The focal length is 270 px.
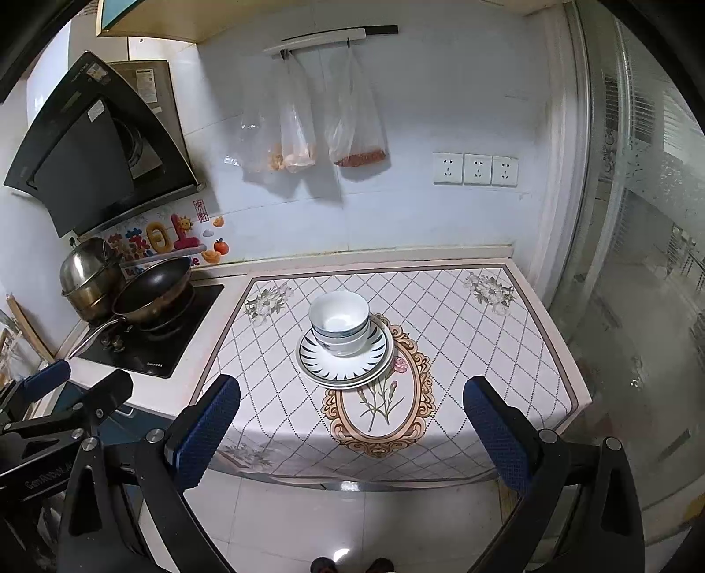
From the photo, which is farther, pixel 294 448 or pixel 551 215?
pixel 551 215

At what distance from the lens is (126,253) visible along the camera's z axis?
2.963ft

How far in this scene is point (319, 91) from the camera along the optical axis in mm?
542

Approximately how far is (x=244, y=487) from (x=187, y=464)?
1351mm

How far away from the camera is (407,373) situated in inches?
21.42

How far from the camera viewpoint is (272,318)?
72.9cm

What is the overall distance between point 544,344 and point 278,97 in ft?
2.92

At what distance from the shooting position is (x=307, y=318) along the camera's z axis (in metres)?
0.71

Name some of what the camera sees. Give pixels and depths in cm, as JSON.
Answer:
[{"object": "bench", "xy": [441, 309], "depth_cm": 68.3}, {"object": "patterned cloth", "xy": [507, 353], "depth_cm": 54.0}]

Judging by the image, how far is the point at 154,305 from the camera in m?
0.61

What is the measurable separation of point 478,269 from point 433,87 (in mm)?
566

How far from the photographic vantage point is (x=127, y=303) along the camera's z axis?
690mm

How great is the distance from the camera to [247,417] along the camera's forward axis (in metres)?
0.49

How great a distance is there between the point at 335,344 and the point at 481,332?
0.35m

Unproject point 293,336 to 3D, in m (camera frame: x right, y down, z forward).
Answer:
(-0.144, 0.094, 0.665)

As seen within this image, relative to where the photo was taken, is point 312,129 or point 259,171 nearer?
point 312,129

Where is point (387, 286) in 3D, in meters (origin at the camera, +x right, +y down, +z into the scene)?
(0.102, -0.036, 0.781)

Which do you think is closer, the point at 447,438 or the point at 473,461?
the point at 447,438
